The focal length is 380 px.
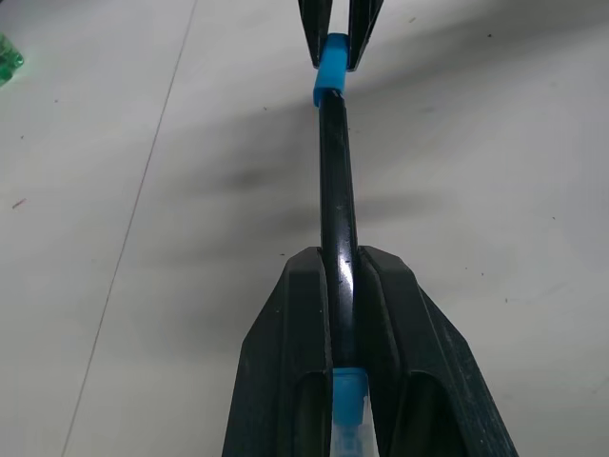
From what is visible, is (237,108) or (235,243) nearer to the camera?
(235,243)

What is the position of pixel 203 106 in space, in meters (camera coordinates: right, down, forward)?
(-0.075, -0.091, 0.275)

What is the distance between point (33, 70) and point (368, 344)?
49.3 centimetres

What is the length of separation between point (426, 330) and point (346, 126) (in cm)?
7.0

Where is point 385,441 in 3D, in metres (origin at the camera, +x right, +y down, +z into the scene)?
(0.015, 0.038, 0.067)

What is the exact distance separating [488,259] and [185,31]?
0.326 m

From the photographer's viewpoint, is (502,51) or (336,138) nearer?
(336,138)

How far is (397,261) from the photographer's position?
8.3cm

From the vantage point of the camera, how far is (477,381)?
0.060 meters

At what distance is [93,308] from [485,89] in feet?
0.817

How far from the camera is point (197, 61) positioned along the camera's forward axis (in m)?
0.309

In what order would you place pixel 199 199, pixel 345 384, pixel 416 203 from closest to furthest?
pixel 345 384
pixel 416 203
pixel 199 199

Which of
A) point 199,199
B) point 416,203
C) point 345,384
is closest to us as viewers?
point 345,384

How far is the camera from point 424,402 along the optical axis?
0.060m

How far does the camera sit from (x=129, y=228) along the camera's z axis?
23.5 cm

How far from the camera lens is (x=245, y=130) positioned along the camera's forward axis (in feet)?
0.808

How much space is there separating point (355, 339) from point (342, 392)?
0.011 m

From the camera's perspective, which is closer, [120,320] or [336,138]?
[336,138]

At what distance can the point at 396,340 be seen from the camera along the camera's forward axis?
6.4 cm

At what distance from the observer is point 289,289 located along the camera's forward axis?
0.073 meters

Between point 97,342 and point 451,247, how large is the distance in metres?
0.186

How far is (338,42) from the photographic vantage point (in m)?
0.127

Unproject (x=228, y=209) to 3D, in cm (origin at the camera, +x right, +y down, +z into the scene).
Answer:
(-4.4, -1.1, 21.6)
